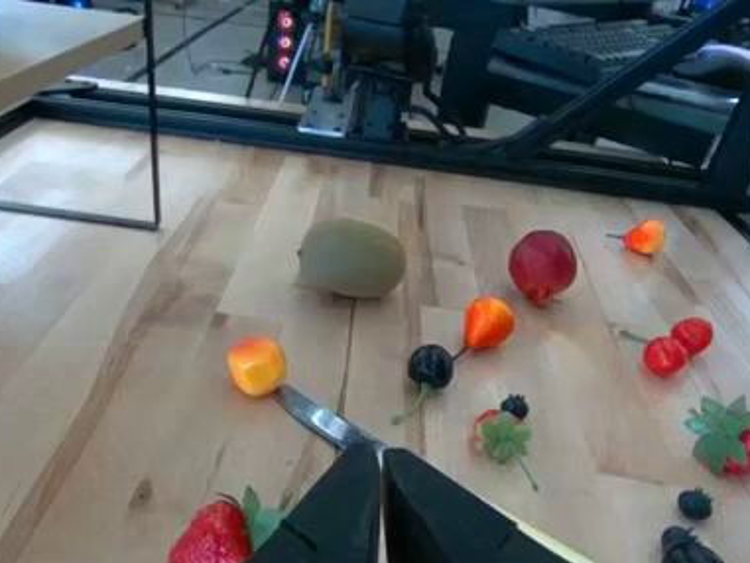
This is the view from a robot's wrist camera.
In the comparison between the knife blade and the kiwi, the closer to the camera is the knife blade.
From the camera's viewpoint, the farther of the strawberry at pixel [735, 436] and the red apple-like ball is the red apple-like ball.
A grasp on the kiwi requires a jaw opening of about 0.070 m.
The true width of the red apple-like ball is 0.044 m.
